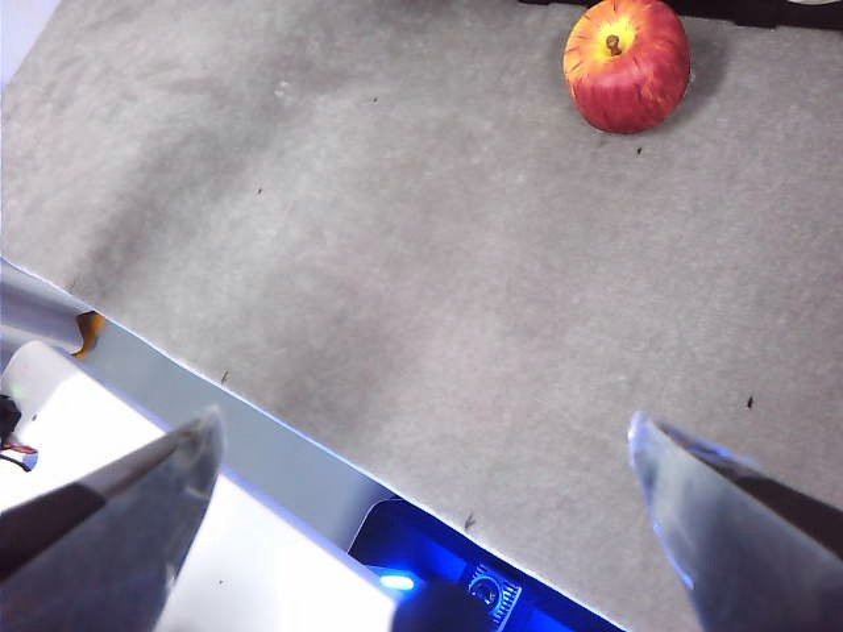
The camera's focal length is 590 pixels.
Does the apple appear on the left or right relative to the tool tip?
right
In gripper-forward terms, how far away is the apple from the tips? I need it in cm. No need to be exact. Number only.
24
